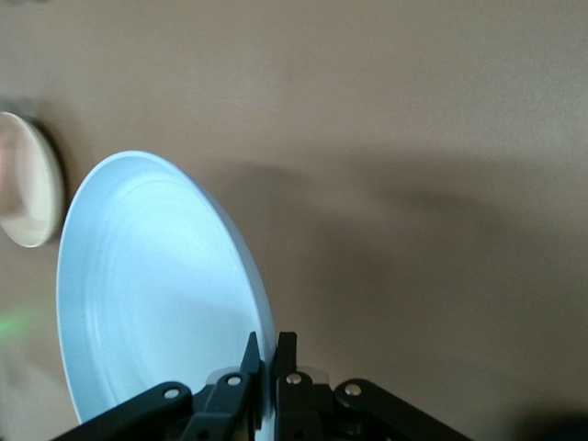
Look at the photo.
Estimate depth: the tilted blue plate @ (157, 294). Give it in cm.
23.2
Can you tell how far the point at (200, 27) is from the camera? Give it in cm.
33.9
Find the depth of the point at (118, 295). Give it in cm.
25.0
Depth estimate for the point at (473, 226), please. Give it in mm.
250
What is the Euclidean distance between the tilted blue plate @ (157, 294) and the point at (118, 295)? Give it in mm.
39
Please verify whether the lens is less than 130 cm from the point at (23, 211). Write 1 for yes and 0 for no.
1
